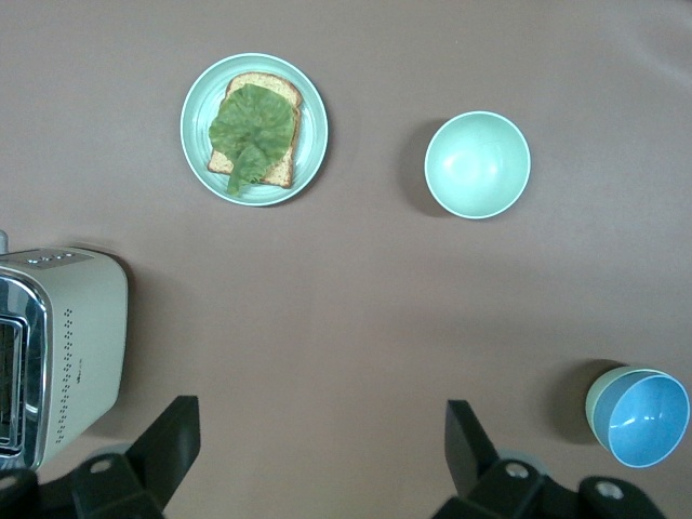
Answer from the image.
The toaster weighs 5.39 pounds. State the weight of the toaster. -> The toaster weighs 5.39 pounds.
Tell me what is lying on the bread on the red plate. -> A green leaf, but the plate is mint green, not red.
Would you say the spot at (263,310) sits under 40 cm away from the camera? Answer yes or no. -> no
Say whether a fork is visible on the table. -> No, there is no fork.
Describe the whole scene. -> A grayish surface seen from above holds a mint green plate with bread and a leafy green on it, a mint green bowl, and a blue bowl nested with a pale green one. A white and chrome toaster sits at the left edge. Two black gripper fingers reach in from the bottom.
